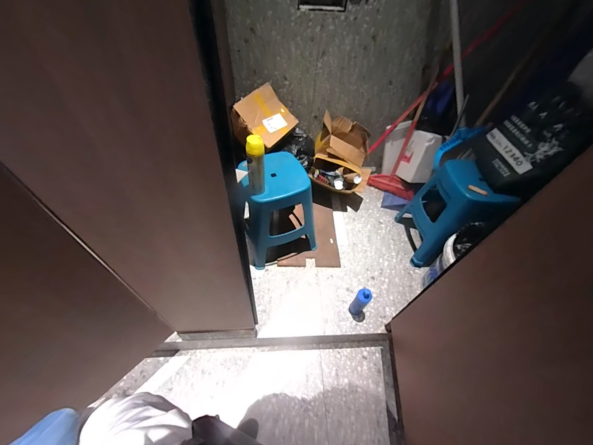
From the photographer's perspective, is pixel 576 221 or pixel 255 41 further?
pixel 255 41

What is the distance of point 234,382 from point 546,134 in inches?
62.36

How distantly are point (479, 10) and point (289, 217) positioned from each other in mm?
1300

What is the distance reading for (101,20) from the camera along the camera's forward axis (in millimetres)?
261

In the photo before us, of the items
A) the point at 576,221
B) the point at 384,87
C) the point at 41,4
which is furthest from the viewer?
the point at 384,87

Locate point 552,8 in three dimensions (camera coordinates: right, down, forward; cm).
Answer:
(105.9, -88.6, 106.0)

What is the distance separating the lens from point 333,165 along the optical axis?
150.3cm

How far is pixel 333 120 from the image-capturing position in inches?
59.32

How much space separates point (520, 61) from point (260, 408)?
1935 millimetres

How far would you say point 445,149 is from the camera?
4.214 feet

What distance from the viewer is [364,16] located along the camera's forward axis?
1.142 meters

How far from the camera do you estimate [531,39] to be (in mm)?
1141

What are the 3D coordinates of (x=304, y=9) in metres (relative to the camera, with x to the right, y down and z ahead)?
(0.033, -0.926, 1.114)

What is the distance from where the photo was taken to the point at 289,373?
1149 mm

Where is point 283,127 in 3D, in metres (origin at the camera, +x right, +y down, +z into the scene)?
(-0.069, -0.489, 1.315)

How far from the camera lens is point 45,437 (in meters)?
0.205

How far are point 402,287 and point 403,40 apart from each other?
1199mm

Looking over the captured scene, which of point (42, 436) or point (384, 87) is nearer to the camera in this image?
point (42, 436)

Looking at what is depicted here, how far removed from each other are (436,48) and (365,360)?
154.7 centimetres

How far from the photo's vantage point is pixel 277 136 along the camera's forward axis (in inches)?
50.90

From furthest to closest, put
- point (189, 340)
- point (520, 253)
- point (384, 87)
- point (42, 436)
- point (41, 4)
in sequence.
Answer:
point (384, 87), point (189, 340), point (520, 253), point (41, 4), point (42, 436)

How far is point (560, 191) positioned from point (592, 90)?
850 millimetres

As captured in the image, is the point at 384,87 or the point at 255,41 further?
the point at 384,87
